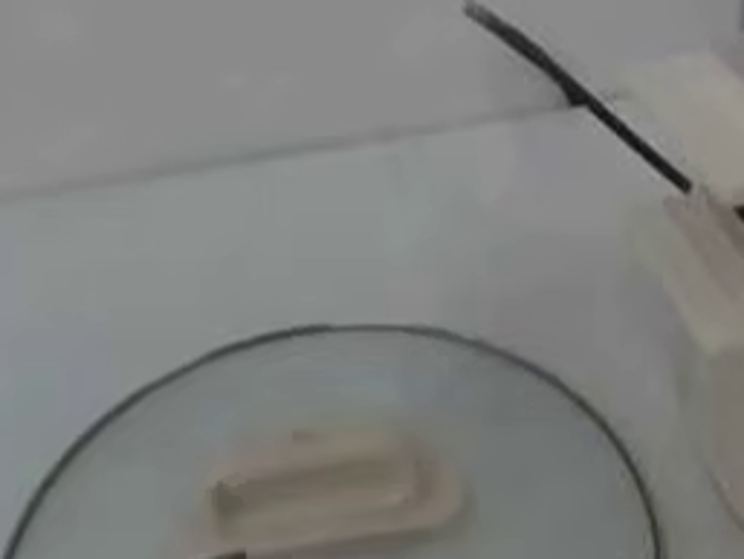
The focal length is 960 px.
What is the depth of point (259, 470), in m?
0.389
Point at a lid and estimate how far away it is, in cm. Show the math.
Location: (331, 511)
Opposite edges: (8, 555), (636, 472)
Span in the image = sqrt((636 - 8)^2 + (555 - 472)^2) = 633 px
Actual span: about 28.1 cm
Distance from the camera = focal length * actual span / span in the image = 960 * 28.1 / 633 = 42.6 cm
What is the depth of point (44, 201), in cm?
62.7
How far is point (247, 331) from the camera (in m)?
0.517
